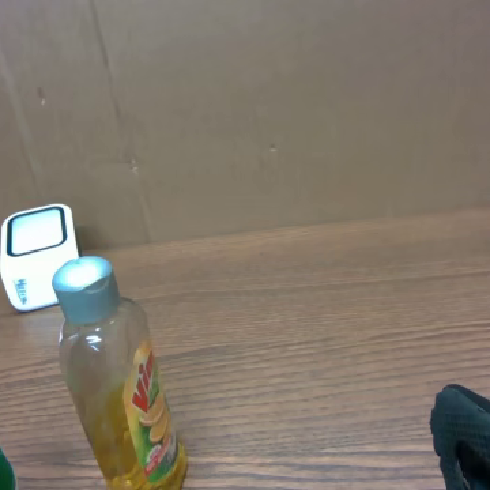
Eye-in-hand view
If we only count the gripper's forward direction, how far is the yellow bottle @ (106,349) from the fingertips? Approx. 11 centimeters.
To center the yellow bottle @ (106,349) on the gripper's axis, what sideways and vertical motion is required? It's 6 centimeters to the left and 7 centimeters down in the gripper's frame.
